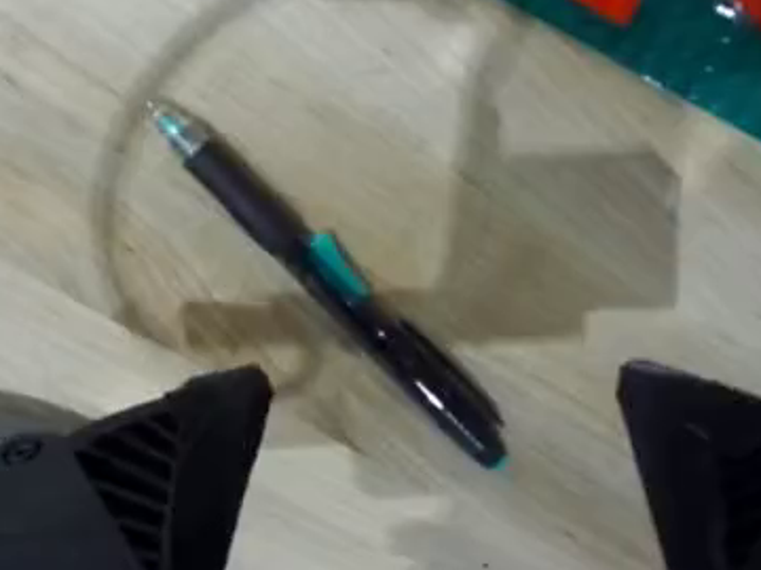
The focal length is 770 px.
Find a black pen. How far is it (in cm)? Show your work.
Location: (417, 364)
Edge pixels: (159, 101), (507, 453)
Size in the image = √((507 − 159)² + (453 − 101)²) = 495 px
True size ≈ 14.2 cm
Distance = focal length × true size ÷ size in the image = 770 × 14.2 ÷ 495 = 22.1 cm
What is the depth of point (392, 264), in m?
0.224
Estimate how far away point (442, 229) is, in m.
0.221
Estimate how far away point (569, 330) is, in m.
0.234
